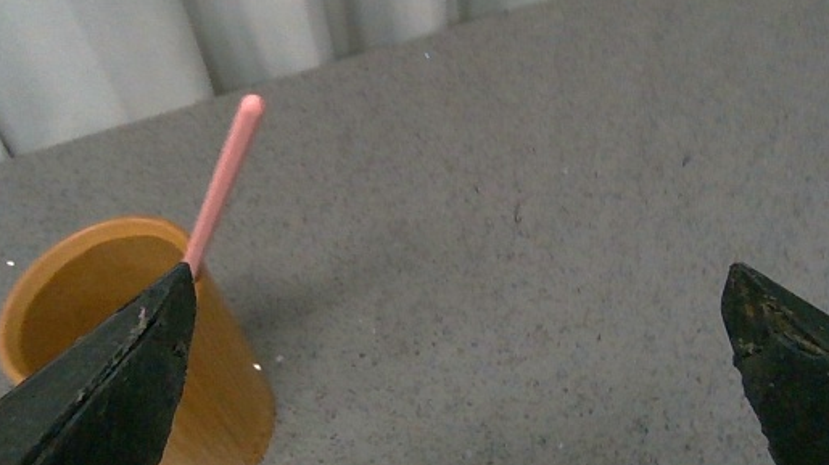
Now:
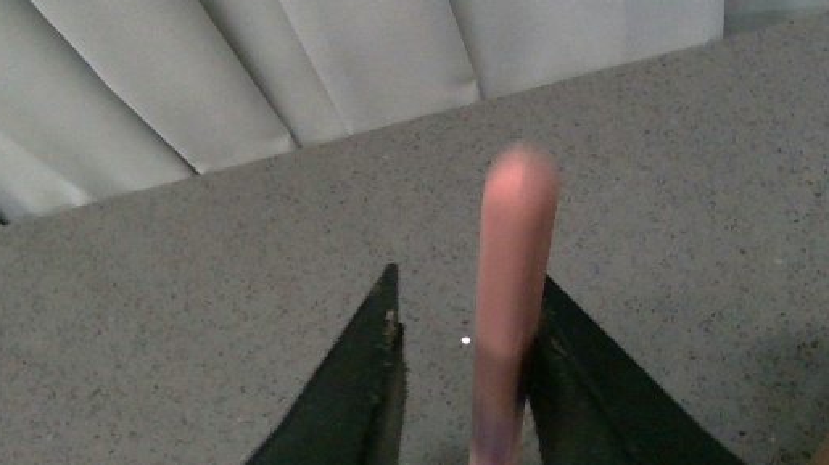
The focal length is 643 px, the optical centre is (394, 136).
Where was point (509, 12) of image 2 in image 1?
[13, 81]
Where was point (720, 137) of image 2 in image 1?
[173, 170]
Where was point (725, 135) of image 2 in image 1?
[177, 168]
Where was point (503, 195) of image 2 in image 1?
moved
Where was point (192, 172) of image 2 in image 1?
out of view
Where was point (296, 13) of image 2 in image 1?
out of view
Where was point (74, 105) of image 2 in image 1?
out of view
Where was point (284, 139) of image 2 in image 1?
out of view
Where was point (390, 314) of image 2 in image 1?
on the gripper
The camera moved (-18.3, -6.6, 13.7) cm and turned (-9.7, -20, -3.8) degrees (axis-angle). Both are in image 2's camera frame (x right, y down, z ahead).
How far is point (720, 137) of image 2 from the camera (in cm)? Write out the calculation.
In image 1: (173, 170)
Lens distortion: small
With the camera's turn undone = (173, 170) rotated by (9.7, 20, 3.8) degrees = (407, 54)
Disparity in x = 407 − 720 = -313 px
Pixels from centre = 407 − 394 = 13 px
Depth = (focal length × move right − pixels from centre × move ahead) / disparity = (643 × (-18.3) − 13 × 13.7) / (-313) = (-11766.9 − 178.1) / (-313) = -11945 / (-313) = 38.2 cm
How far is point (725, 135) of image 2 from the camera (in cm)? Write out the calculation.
In image 1: (177, 168)
Lens distortion: small
With the camera's turn undone = (177, 168) rotated by (9.7, 20, 3.8) degrees = (411, 52)
Disparity in x = 411 − 725 = -314 px
Pixels from centre = 411 − 394 = 17 px
Depth = (focal length × move right − pixels from centre × move ahead) / disparity = (643 × (-18.3) − 17 × 13.7) / (-314) = (-11766.9 − 232.9) / (-314) = -11999.8 / (-314) = 38.2 cm
